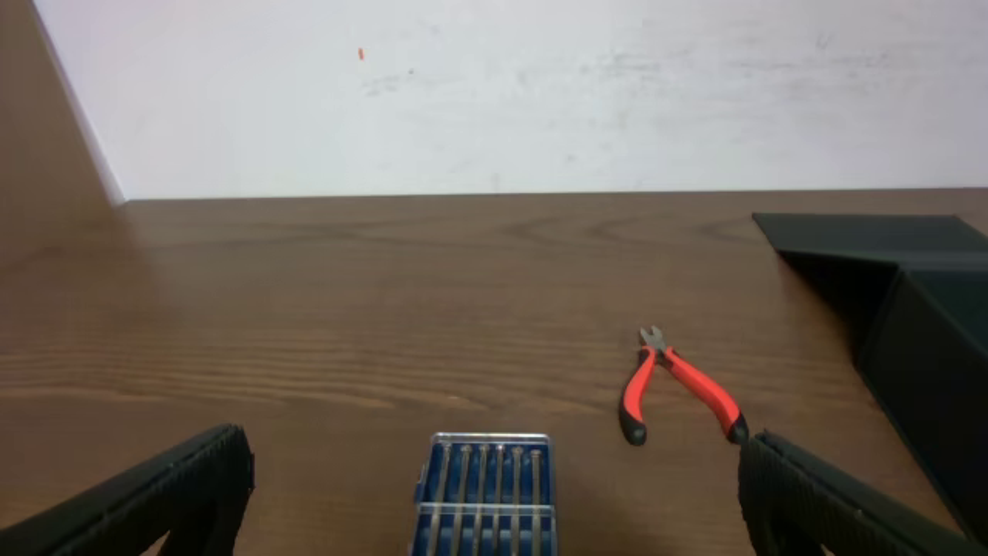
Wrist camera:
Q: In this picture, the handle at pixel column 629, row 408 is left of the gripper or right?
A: right
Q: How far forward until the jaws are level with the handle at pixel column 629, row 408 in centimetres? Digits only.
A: 16.8
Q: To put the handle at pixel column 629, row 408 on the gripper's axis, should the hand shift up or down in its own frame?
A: down
